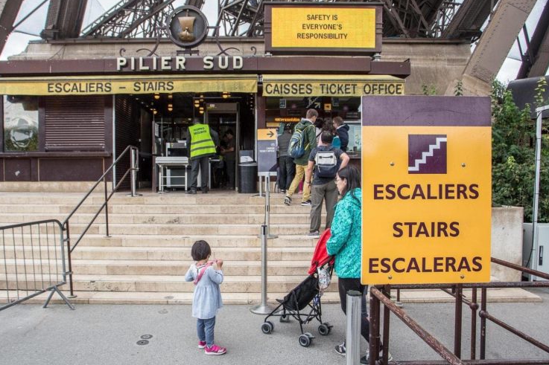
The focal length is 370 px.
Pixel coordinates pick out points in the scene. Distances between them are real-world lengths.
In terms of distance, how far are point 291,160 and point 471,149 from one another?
693 centimetres

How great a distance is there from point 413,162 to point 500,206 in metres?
5.79

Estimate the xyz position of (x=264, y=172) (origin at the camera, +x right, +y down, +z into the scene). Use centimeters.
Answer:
(-32, -29, 1053)

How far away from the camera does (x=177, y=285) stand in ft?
17.9

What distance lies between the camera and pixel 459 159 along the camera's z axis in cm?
239

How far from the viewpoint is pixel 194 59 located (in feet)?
33.6

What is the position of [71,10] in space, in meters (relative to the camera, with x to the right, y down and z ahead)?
(-11.11, -9.46, 19.45)

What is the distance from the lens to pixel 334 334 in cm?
420

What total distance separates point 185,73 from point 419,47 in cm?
1219

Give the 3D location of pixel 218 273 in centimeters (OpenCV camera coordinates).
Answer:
(-57, 92, 366)

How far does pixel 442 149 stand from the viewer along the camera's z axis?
2.37 m

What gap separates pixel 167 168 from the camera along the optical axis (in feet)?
35.4

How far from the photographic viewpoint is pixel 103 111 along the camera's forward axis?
10533 millimetres

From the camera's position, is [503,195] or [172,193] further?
[172,193]

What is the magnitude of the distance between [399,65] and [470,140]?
9346mm

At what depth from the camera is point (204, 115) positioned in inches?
502

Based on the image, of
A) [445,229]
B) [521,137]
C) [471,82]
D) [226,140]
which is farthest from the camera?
[471,82]

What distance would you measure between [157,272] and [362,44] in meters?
9.60

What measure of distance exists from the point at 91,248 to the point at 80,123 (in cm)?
562

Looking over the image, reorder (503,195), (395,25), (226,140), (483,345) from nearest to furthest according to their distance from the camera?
1. (483,345)
2. (503,195)
3. (226,140)
4. (395,25)

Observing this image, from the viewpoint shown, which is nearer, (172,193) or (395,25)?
(172,193)

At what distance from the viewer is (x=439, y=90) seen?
17505 mm

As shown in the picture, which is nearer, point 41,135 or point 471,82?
point 41,135
